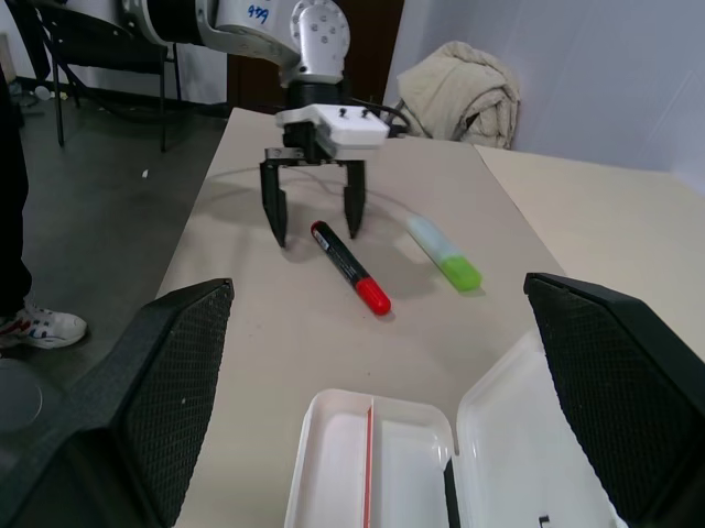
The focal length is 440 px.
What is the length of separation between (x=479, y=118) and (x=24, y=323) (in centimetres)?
139.5

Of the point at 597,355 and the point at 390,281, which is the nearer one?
the point at 597,355

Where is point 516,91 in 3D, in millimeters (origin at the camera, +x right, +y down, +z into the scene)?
(505, -510, 1287)

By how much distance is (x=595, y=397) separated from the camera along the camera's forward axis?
76 mm

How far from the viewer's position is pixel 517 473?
0.207 metres

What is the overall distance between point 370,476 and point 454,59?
1458 mm

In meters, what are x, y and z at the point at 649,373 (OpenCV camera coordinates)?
(0.045, 0.017, 0.064)

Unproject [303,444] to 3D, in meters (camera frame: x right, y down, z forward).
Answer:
(-0.024, 0.103, 0.245)

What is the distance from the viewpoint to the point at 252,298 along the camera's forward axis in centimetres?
34.7

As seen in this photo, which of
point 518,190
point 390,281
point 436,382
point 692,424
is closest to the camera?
point 692,424

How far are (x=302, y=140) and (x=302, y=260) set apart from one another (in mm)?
106

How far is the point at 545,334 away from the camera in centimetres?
9.5

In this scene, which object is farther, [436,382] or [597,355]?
[436,382]

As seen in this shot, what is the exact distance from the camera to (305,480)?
0.765 ft

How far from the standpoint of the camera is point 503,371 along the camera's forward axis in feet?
0.792

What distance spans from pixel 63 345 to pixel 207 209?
1.003 metres

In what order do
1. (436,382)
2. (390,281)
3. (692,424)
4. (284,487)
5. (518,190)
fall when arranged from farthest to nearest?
(518,190)
(390,281)
(436,382)
(284,487)
(692,424)

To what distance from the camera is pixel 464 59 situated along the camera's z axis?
143.0cm

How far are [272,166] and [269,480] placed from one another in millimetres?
246

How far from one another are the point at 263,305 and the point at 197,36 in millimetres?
223

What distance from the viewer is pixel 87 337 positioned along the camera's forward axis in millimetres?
1205

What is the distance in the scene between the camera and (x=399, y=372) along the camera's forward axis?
0.308 m
